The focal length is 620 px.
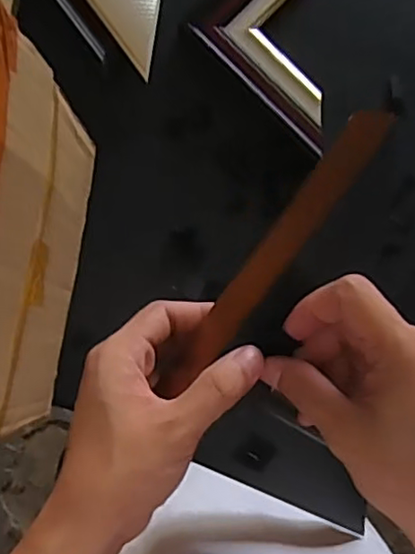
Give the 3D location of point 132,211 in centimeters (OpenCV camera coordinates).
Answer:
(-7.7, -6.6, 65.4)

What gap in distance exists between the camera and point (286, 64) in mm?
640

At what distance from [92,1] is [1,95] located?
29.1 centimetres

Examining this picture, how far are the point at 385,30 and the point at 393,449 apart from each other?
0.541 m

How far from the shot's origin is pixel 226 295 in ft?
1.111

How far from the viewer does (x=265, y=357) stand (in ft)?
1.039

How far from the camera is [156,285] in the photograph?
25.11 inches

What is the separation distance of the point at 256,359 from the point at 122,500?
0.312ft

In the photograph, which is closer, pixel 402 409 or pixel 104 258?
pixel 402 409

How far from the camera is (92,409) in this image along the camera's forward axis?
29.8 cm

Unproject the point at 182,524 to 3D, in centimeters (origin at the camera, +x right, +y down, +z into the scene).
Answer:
(-1.5, 15.0, 36.1)

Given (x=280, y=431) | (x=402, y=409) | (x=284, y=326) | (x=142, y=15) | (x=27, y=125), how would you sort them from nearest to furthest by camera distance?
(x=402, y=409) → (x=284, y=326) → (x=280, y=431) → (x=27, y=125) → (x=142, y=15)

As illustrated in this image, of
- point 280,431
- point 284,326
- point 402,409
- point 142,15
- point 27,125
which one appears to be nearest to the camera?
point 402,409

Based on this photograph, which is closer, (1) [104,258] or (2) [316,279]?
(2) [316,279]

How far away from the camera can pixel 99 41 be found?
64.0cm

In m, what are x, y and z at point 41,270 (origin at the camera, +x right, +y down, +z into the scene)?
(-0.131, -0.004, 0.498)

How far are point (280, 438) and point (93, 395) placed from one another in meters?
0.115

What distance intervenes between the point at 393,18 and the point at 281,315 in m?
0.489

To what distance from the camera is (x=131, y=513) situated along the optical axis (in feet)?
0.938

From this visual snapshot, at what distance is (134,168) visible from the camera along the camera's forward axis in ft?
2.140

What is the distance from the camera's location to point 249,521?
0.388 meters

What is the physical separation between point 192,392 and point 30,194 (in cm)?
22.5

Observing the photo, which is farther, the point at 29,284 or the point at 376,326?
the point at 29,284
